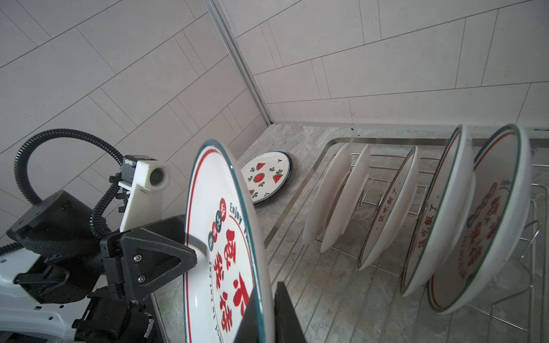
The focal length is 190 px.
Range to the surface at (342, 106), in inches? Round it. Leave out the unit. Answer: 24
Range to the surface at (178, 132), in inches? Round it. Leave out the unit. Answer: 28
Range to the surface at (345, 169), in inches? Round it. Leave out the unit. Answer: 12
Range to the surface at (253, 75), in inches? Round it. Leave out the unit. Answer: 31
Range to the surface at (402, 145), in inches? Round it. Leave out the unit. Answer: 18
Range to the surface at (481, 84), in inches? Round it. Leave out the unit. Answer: 15
